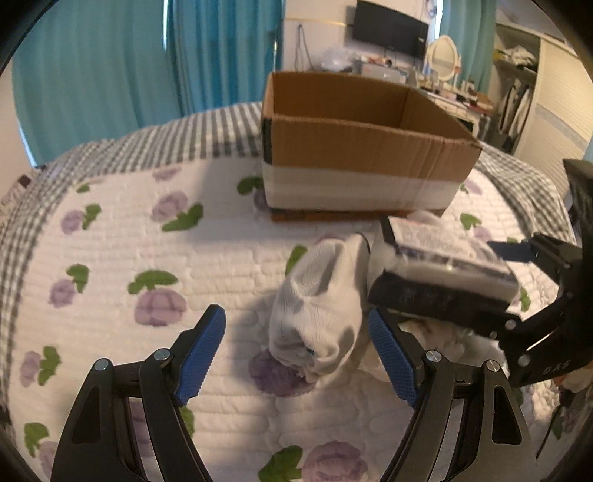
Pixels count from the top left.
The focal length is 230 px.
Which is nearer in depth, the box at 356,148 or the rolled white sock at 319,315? rolled white sock
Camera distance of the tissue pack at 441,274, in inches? 4.6
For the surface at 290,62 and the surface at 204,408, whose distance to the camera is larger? surface at 290,62
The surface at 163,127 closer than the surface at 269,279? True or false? false
